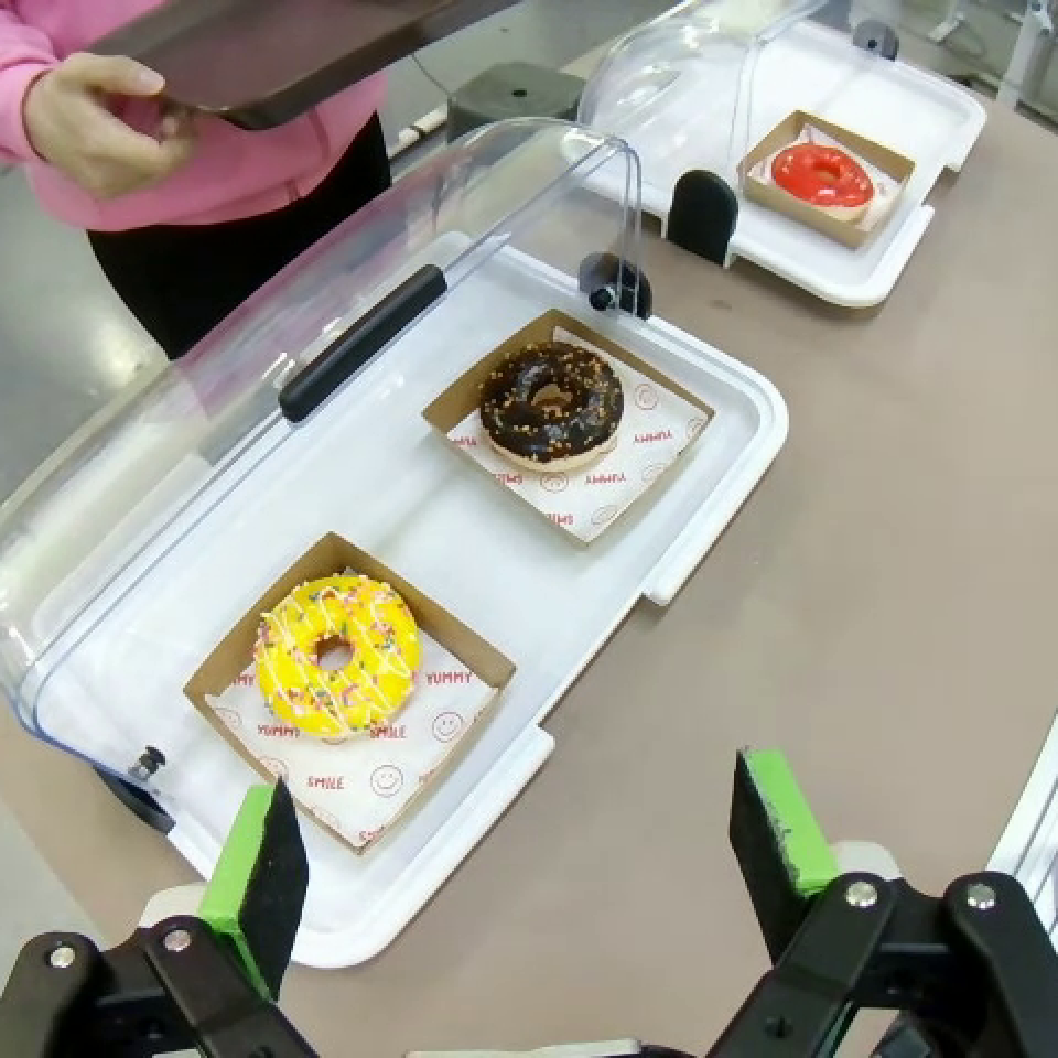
### Does the dark chocolate donut near (545, 430) span less than 13 cm in width?
yes

### To place the dark chocolate donut near (545, 430) at the red-glazed donut near (818, 175), would a person move it down or up in the picture?
up

### Taking the dark chocolate donut near (545, 430) as the fixed target, in which direction, right or left, must the yellow-iced donut near (329, 616) travel within the frame?
right

### If the robot picked up the red-glazed donut near (818, 175), which horizontal direction would it need to carry it to reach the dark chocolate donut near (545, 430)?
left

### Is the yellow-iced donut near (329, 616) slimmer than 5 cm?
no

### Down or up in the picture: which way must the yellow-iced donut near (329, 616) go to end up at the red-glazed donut near (818, 175)?
up

